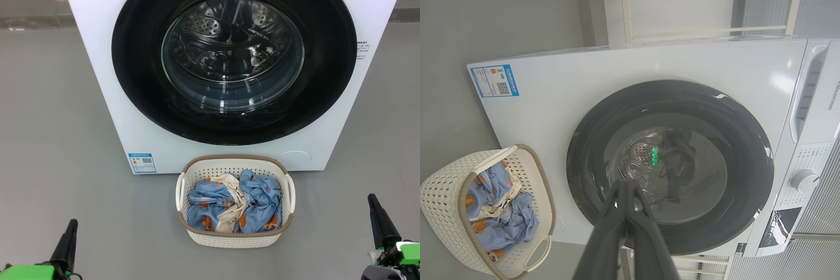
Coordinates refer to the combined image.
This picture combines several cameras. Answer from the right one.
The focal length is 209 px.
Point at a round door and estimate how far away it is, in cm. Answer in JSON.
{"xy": [737, 126], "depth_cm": 39.6}
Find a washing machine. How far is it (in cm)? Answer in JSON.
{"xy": [552, 106], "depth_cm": 47.3}
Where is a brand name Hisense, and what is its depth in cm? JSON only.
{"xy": [834, 96], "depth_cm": 36.7}
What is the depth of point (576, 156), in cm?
49.0
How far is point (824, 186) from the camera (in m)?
1.400
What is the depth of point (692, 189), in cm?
54.7
